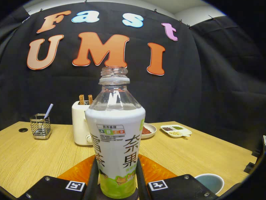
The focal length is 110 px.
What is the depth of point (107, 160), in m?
0.10
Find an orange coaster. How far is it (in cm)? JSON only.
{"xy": [156, 170], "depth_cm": 9.2}
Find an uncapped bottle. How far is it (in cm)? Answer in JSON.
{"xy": [116, 145], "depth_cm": 8.8}
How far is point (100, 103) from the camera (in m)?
0.09
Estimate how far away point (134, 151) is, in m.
0.10
